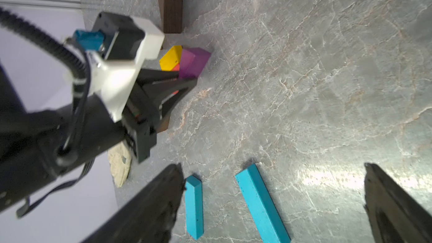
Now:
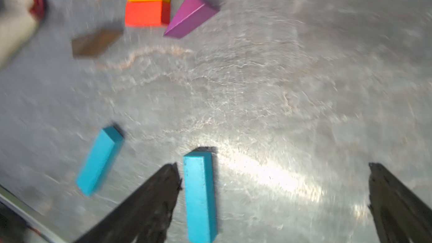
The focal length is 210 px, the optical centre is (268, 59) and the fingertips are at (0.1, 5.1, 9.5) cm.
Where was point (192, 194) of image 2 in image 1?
[253, 207]
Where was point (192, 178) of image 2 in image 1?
[247, 192]
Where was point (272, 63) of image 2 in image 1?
[261, 61]
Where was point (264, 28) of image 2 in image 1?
[243, 37]
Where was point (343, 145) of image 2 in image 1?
[349, 99]
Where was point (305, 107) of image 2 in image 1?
[301, 81]
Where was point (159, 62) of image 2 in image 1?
[197, 109]
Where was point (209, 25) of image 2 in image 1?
[212, 61]
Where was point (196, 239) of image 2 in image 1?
out of view
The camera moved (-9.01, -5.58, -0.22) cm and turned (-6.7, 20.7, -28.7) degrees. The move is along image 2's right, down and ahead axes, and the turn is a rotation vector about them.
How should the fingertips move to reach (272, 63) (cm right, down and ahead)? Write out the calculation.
Match in image 1: (261, 61)
Lens distortion: small
Without the rotation = (261, 61) rotated by (6.7, -20.7, 28.7) degrees = (190, 12)
Parallax in x = 190 - 272 = -82 px
Pixels from centre = 190 - 268 = -78 px
Depth = (focal length × move right - pixels from centre × move ahead) / parallax = (210 × (-9.01) - (-78) × (-0.22)) / (-82) = (-1892.1 - 17.16) / (-82) = -1909.26 / (-82) = 23.3 cm
Right of the camera ≈ 0.4 cm
Down from the camera ≈ 0.3 cm
Offset = (right, down, depth) - fingertips = (0.4, 0.3, 23.3) - (0.1, 5.1, 9.5) = (0.3, -4.8, 13.8) cm
Between the fingers? no
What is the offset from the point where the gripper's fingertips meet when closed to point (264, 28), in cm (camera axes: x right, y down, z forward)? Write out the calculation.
Match in image 1: (243, 37)
Lens distortion: small
Without the rotation = (243, 37) rotated by (6.7, -20.7, 28.7) degrees = (184, -22)
Parallax in x = 184 - 264 = -80 px
Pixels from centre = 184 - 268 = -84 px
Depth = (focal length × move right - pixels from centre × move ahead) / parallax = (210 × (-9.01) - (-84) × (-0.22)) / (-80) = (-1892.1 - 18.48) / (-80) = -1910.58 / (-80) = 23.9 cm
Right of the camera = (x - centre x) × depth / focal length = (264 - 268) × 23.9 / 210 = -0.5 cm
Down from the camera = (y - centre y) × depth / focal length = (28 - 59) × 23.9 / 210 = -3.5 cm
Offset = (right, down, depth) - fingertips = (-0.5, -3.5, 23.9) - (0.1, 5.1, 9.5) = (-0.6, -8.6, 14.4) cm
Between the fingers? no
